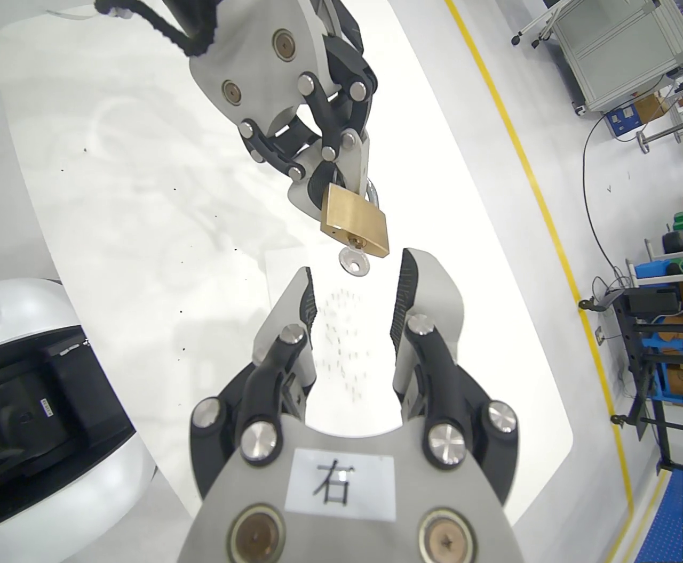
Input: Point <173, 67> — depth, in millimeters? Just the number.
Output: 296
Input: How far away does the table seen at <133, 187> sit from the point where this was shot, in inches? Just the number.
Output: 10.6
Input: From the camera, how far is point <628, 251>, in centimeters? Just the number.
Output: 229.4
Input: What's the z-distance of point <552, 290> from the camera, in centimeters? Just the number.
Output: 170.5
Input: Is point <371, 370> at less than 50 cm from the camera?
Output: Yep
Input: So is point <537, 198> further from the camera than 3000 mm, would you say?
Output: Nope
